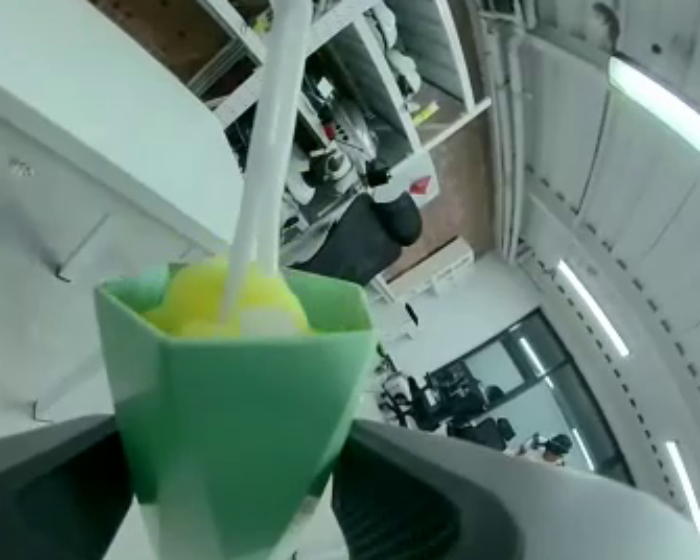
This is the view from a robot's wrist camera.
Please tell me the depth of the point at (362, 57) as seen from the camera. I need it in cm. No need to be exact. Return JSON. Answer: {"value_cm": 151}
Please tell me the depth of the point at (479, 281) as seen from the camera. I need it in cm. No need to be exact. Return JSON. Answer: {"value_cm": 521}
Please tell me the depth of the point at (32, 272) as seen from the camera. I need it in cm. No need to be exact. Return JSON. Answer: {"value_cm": 66}
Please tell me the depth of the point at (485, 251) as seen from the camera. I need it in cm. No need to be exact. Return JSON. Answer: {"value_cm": 532}
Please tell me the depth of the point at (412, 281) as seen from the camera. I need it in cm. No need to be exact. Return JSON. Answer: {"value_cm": 442}
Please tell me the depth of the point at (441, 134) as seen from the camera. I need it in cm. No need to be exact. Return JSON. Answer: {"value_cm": 192}
